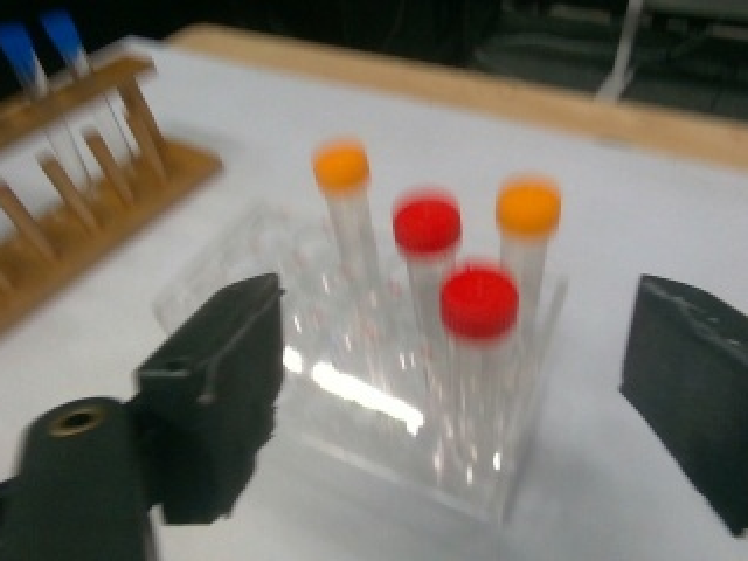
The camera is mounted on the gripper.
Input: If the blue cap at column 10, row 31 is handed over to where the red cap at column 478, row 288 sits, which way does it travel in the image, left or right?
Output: right
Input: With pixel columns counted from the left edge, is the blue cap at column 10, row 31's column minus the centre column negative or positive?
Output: negative
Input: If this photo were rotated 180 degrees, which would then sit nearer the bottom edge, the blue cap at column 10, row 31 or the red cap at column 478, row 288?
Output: the blue cap
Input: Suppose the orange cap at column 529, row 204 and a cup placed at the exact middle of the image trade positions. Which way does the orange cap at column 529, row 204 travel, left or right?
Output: left
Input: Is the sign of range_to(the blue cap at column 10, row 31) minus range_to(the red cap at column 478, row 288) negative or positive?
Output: positive
